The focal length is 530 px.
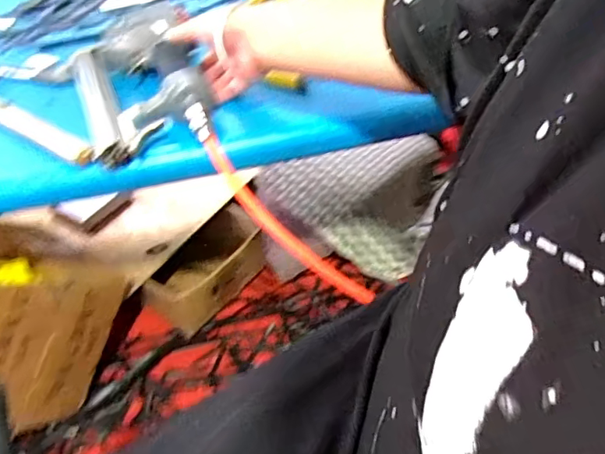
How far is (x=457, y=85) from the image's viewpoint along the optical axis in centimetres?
38.7

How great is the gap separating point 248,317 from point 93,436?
1.080 feet

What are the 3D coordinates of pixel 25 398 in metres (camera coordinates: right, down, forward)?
(-0.405, 0.250, 0.760)

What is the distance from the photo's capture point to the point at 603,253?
16.4 centimetres

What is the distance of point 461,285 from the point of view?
0.195 m

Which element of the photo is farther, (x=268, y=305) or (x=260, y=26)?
(x=268, y=305)

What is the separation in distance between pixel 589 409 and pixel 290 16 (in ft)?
1.404

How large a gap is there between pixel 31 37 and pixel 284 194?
0.505 meters

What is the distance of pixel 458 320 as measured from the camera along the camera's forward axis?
19.3cm

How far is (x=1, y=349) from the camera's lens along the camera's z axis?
2.287 ft

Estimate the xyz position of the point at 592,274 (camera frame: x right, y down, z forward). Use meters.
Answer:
(0.088, 0.014, 0.164)

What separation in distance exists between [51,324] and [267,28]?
1.737ft

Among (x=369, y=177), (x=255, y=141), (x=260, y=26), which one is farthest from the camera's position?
(x=369, y=177)

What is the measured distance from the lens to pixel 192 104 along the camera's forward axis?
22.06 inches

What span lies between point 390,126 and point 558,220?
0.441m

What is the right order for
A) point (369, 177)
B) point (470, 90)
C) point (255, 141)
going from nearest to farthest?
1. point (470, 90)
2. point (255, 141)
3. point (369, 177)

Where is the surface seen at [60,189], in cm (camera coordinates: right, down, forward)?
(-25.6, -3.9, 55.4)

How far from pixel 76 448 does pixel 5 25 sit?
0.677 meters

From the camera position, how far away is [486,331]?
18.0 centimetres

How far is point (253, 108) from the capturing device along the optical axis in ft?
2.012

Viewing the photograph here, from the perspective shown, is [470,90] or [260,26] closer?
[470,90]

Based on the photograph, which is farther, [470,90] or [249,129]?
[249,129]

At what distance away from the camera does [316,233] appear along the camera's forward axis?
1.033 meters
